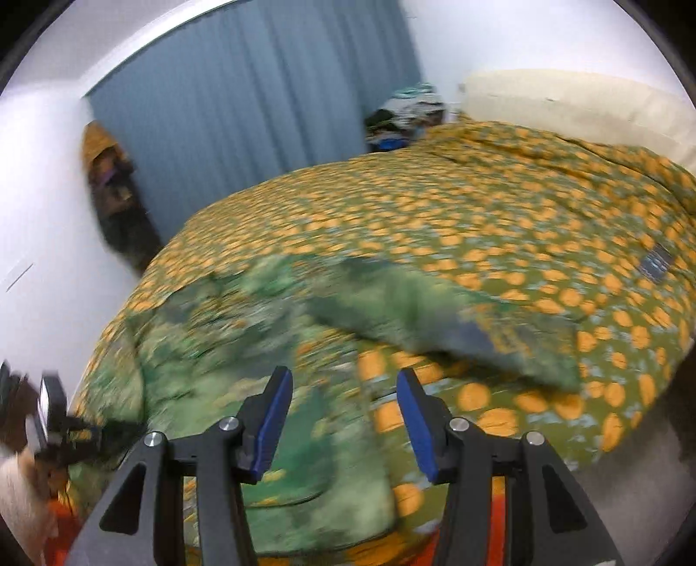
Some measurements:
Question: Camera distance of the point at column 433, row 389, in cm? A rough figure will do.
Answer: 27 cm

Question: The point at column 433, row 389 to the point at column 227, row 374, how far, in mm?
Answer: 267 mm

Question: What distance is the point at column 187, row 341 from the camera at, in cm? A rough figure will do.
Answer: 44 cm

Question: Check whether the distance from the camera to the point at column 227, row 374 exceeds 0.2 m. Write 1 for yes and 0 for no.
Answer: 1

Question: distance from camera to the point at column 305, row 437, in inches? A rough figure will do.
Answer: 9 in

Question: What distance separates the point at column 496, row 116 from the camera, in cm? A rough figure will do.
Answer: 98 cm

